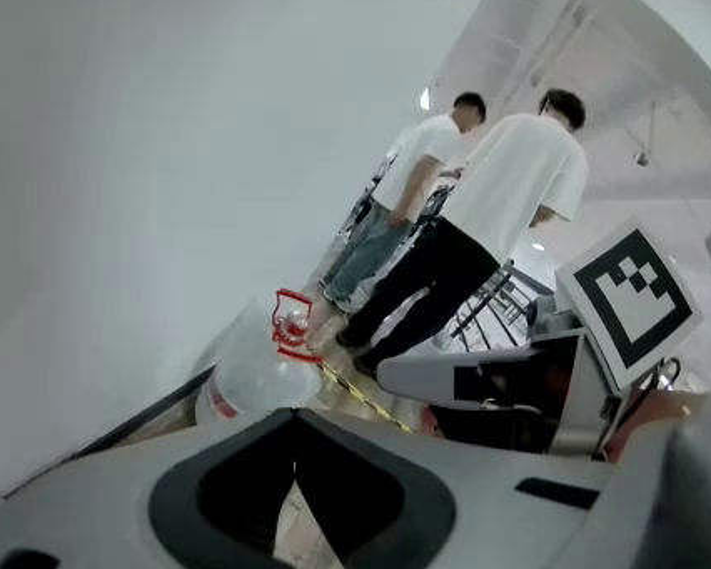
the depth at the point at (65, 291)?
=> Its depth is about 16.1 cm.
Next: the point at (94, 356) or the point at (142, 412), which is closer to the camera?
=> That's the point at (94, 356).
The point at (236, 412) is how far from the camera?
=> It's 54.4 cm away.
